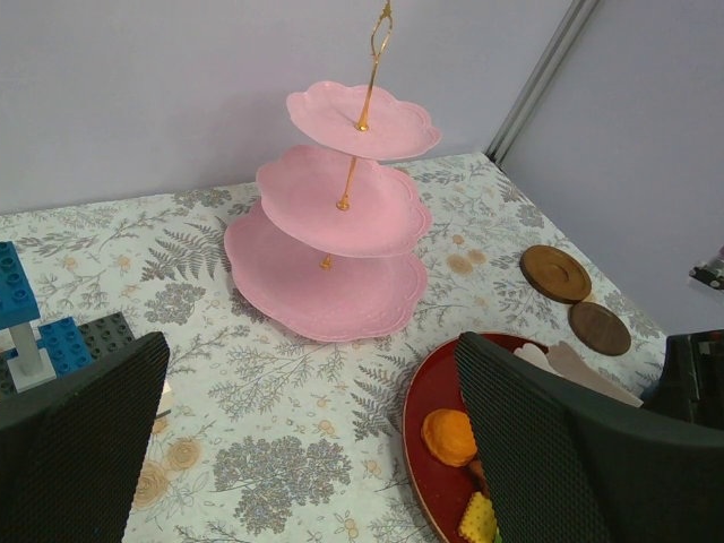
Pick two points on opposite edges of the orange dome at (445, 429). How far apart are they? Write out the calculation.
True size ≈ 5.7 cm
Endpoints: (440, 410), (456, 466)
Size in the image = √((456 - 440)² + (466 - 410)²) = 58 px
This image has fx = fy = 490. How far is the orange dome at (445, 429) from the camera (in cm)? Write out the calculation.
Depth = focal length · true size / size in the image = 490 · 5.7 / 58 = 48.2 cm
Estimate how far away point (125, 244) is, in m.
0.590
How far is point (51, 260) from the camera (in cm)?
55.1
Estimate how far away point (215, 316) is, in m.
0.553
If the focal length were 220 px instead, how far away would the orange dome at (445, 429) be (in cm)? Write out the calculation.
Depth = focal length · true size / size in the image = 220 · 5.7 / 58 = 21.6 cm
